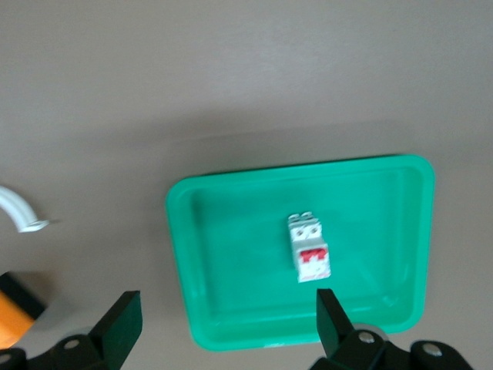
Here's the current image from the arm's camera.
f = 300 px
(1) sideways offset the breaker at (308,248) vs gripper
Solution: right 0.083 meters
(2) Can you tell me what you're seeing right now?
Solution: I see a green tray with a small white and red device in it, a curved white object and an orange and black object partly in view at the left, and my black gripper fingers at the bottom.
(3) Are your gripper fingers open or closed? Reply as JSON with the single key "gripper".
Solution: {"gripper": "open"}
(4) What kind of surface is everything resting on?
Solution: A plain grey surface
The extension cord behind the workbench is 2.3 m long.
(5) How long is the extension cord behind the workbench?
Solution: The extension cord is 2.3 m long.
